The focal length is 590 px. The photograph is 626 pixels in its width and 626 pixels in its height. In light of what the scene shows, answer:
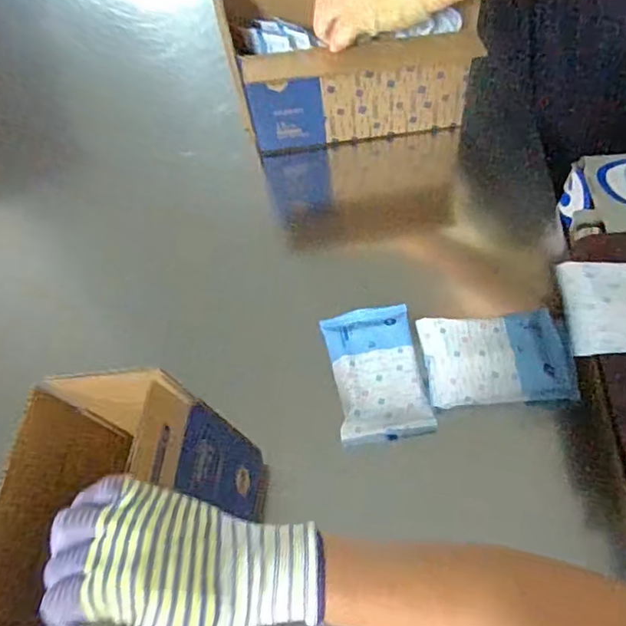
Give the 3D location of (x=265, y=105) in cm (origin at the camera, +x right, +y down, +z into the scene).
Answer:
(-4.6, -21.8, 66.3)

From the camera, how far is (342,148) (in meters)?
0.73

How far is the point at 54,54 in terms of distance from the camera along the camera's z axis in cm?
129.7

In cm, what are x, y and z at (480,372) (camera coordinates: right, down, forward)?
(15.3, 5.4, 51.8)

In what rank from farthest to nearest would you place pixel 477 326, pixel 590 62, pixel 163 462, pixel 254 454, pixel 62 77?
pixel 62 77, pixel 590 62, pixel 477 326, pixel 254 454, pixel 163 462

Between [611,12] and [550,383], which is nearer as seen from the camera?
[550,383]

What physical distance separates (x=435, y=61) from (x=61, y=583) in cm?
58.9

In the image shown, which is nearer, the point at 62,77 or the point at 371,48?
the point at 371,48

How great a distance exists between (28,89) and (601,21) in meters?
1.11

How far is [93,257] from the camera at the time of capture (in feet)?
5.25

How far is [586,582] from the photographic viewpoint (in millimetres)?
306

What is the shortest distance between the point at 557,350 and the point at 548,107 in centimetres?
36.4

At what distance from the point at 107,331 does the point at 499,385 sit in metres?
1.29

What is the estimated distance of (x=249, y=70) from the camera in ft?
2.00

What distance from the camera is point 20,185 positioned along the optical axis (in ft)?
4.74

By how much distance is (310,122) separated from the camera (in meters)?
0.69

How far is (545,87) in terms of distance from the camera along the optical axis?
2.387 feet

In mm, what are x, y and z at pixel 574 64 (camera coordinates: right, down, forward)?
(314, -294, 702)

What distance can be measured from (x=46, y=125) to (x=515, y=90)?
105.5 centimetres

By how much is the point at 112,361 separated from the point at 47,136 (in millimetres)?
536

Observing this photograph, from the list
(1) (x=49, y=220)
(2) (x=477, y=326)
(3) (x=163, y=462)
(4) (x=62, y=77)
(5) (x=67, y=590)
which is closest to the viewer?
(5) (x=67, y=590)

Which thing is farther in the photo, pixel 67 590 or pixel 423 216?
pixel 423 216

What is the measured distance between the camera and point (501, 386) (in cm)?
51.5
